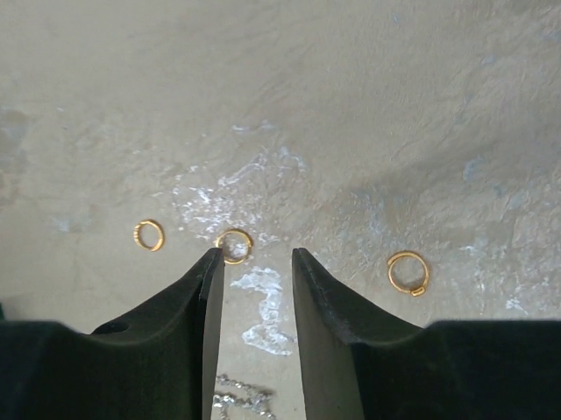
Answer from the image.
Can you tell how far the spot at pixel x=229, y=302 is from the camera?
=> 24.6 cm.
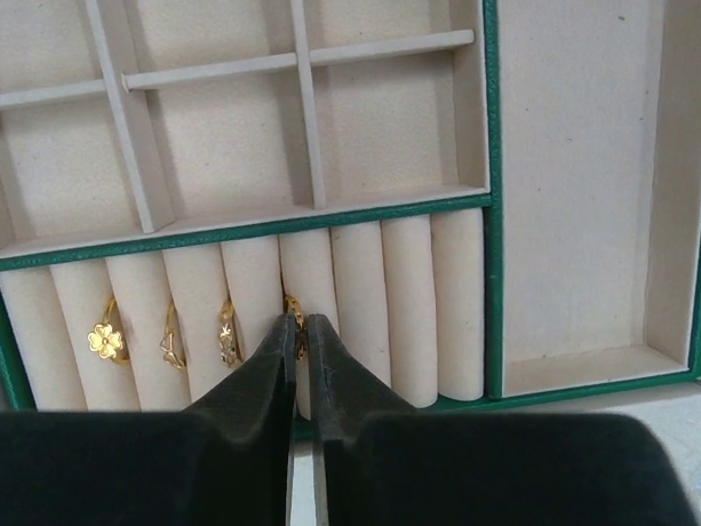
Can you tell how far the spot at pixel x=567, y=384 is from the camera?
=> 16.5 cm.
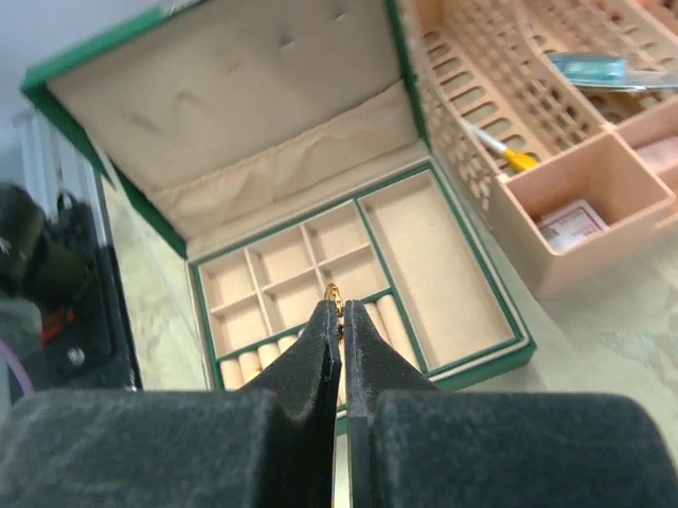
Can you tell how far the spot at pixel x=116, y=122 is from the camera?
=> 30.7 cm.
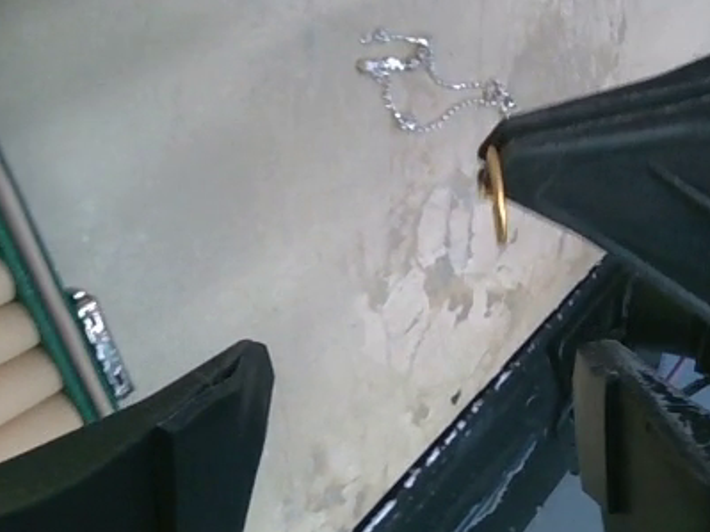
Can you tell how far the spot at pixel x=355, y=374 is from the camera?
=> 38.7 cm.
